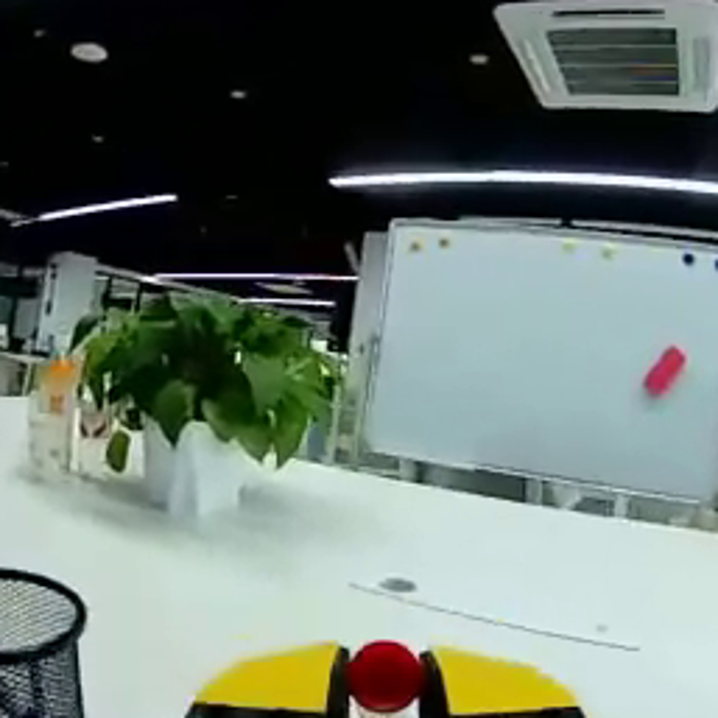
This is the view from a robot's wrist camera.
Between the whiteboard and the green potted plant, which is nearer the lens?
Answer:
The green potted plant
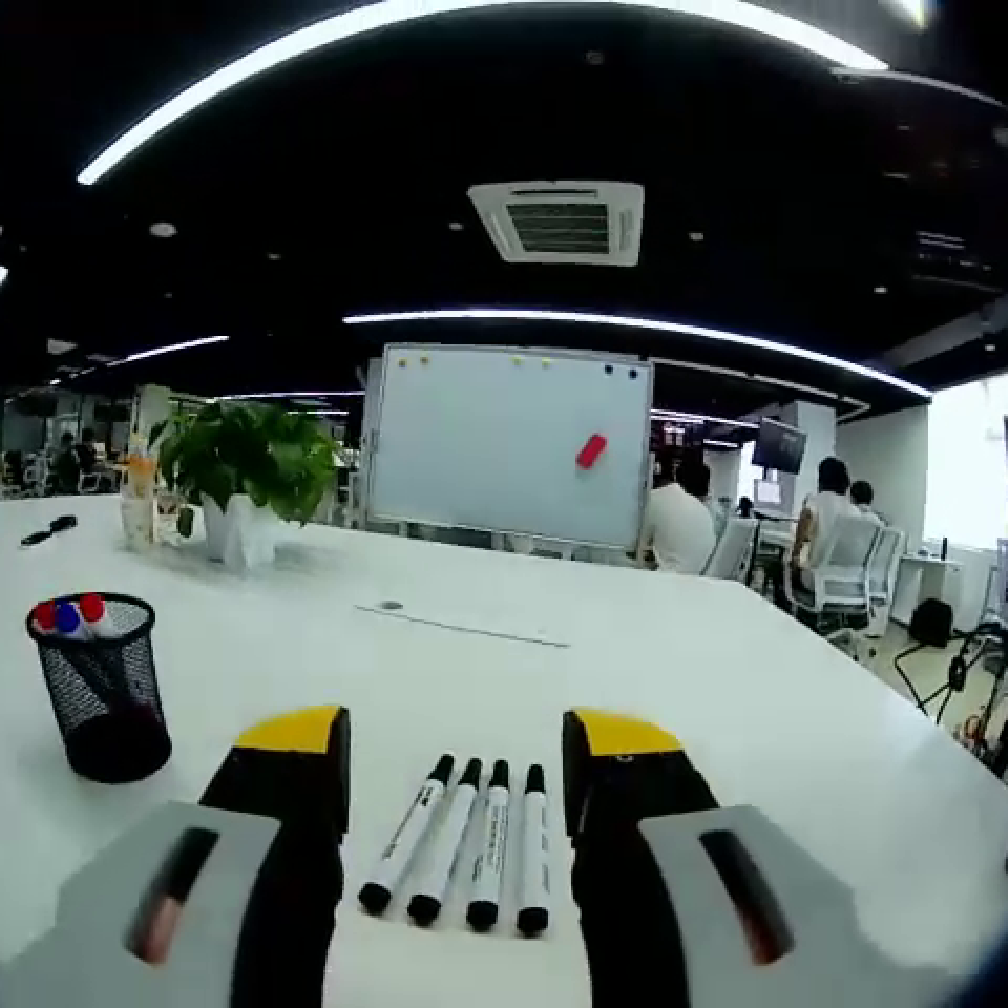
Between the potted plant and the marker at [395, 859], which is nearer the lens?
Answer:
The marker
